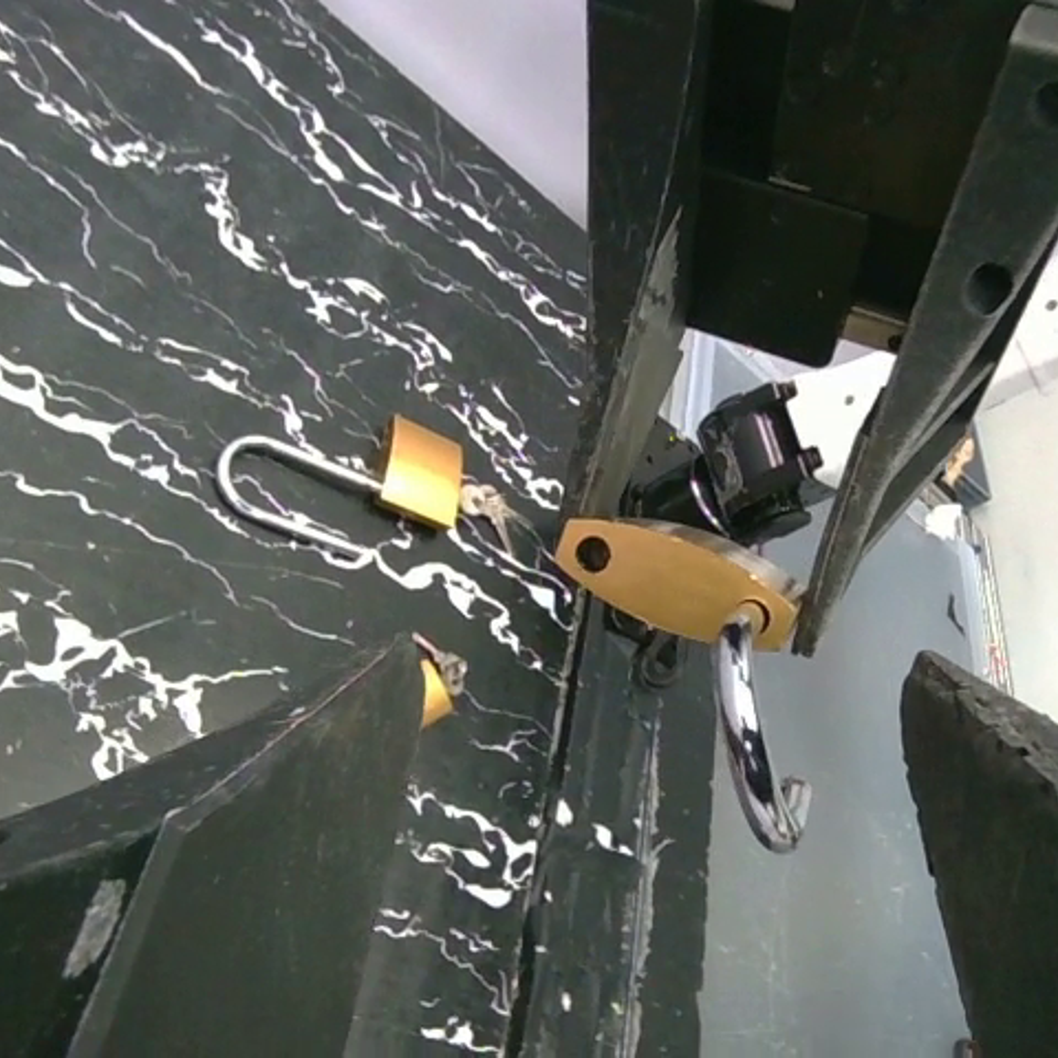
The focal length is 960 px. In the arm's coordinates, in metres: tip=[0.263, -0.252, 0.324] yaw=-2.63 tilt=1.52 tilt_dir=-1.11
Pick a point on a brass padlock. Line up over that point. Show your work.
Brass padlock: pixel (413, 486)
Spot straight below the gripper: (20, 952)
Gap right in the image ≈ 0.102 m
Gap up in the image ≈ 0.253 m
Image right, in the arm's axes = (cos(yaw), sin(yaw)) = (cos(-2.63), sin(-2.63)) = (-0.872, -0.490)
Image up, in the arm's axes = (-sin(yaw), cos(yaw)) = (0.490, -0.872)
Move = gap right × image right + gap up × image up = 0.102 × (-0.872, -0.490) + 0.253 × (0.490, -0.872) = (0.035, -0.271) m
New position = tip + move = (0.263, -0.252) + (0.035, -0.271) = (0.298, -0.523) m
Length of the move = √(0.035² + (-0.271)²) = 0.273 m
Lined up before the move (within 0.02 m)? 0.273 ≥ 0.02, so no
